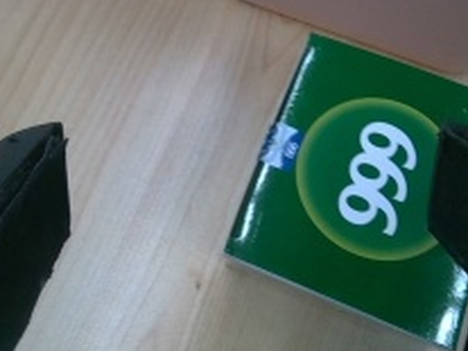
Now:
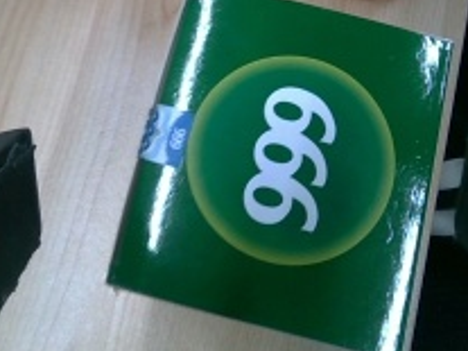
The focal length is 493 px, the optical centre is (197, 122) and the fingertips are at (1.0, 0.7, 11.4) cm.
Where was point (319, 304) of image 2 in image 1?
[390, 293]
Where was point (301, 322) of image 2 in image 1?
[373, 304]
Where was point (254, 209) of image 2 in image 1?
[346, 211]
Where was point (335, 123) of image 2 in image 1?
[416, 154]
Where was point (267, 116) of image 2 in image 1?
[362, 142]
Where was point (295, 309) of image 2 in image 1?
[371, 294]
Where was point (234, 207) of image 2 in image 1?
[330, 207]
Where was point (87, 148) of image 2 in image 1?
[187, 163]
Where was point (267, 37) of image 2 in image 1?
[366, 82]
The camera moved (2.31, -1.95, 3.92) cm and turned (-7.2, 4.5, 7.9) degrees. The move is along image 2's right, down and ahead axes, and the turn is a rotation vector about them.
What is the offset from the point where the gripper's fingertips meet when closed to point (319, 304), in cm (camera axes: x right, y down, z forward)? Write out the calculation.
Same point in image 1: (390, 293)
Lens distortion: small
With the camera's turn undone = (390, 293) rotated by (7.2, -4.5, -7.9) degrees = (358, 199)
Parallax in y = 199 − 304 = -105 px
Pixels from centre = 199 − 122 = 77 px
Depth = (focal length × move down − pixels from centre × move ahead) / parallax = (493 × (-1.95) − 77 × 3.92) / (-105) = (-961.35 − 301.84) / (-105) = -1263.19 / (-105) = 12.0 cm
Right of the camera = (x − centre x) × depth / focal length = (319 − 197) × 12.0 / 493 = 3.0 cm
Down from the camera = (y − centre y) × depth / focal length = (304 − 122) × 12.0 / 493 = 4.4 cm
Offset = (right, down, depth) − fingertips = (3.0, 4.4, 12.0) − (1.0, 0.7, 11.4) = (2.0, 3.7, 0.6) cm
If I closed now, would that point be between the fingertips? no
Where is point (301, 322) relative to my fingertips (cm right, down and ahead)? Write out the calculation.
Same point in image 1: (373, 304)
Lens distortion: small
With the camera's turn undone = (373, 304) rotated by (7.2, -4.5, -7.9) degrees = (343, 211)
Parallax in y = 211 − 322 = -111 px
Pixels from centre = 211 − 122 = 89 px
Depth = (focal length × move down − pixels from centre × move ahead) / parallax = (493 × (-1.95) − 89 × 3.92) / (-111) = (-961.35 − 348.88) / (-111) = -1310.23 / (-111) = 11.8 cm
Right of the camera = (x − centre x) × depth / focal length = (301 − 197) × 11.8 / 493 = 2.5 cm
Down from the camera = (y − centre y) × depth / focal length = (322 − 122) × 11.8 / 493 = 4.8 cm
Offset = (right, down, depth) − fingertips = (2.5, 4.8, 11.8) − (1.0, 0.7, 11.4) = (1.5, 4.1, 0.4) cm
If I closed now, would that point be between the fingertips? no
